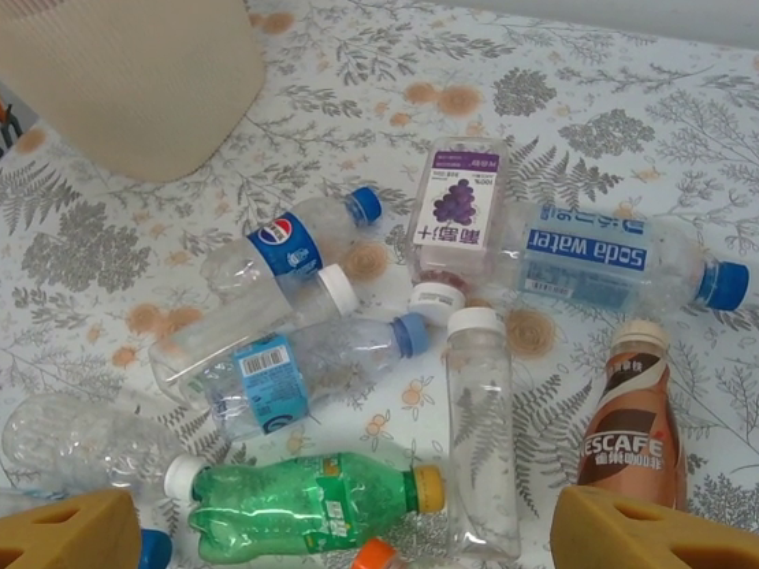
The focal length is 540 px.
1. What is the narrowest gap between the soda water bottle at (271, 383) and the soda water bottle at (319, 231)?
2 inches.
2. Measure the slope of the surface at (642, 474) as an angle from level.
5 deg.
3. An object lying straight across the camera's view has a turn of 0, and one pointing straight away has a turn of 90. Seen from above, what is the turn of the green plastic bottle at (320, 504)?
6 deg.
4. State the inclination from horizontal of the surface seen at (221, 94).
87 deg.
